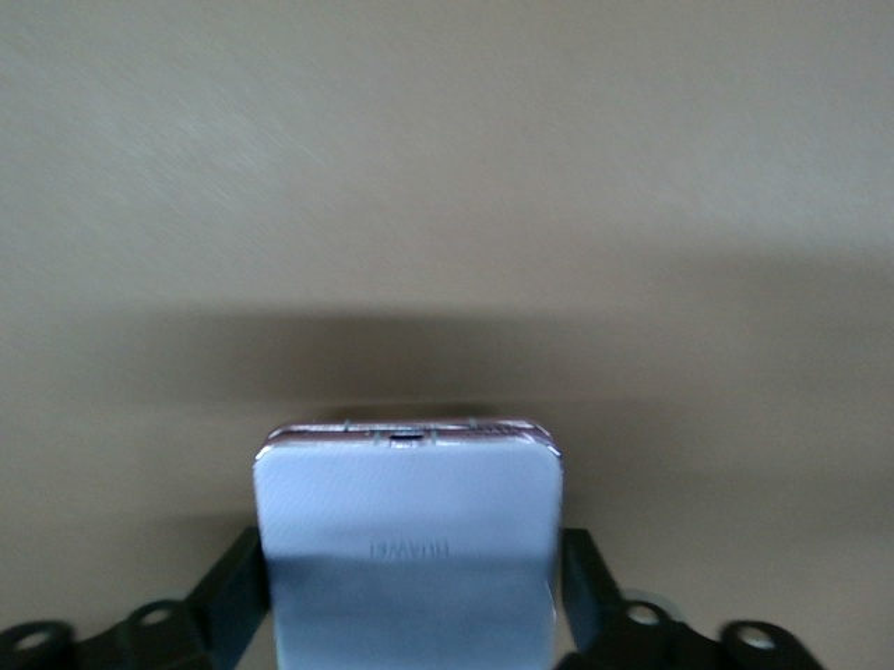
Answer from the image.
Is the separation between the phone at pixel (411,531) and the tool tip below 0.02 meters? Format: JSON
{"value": false}
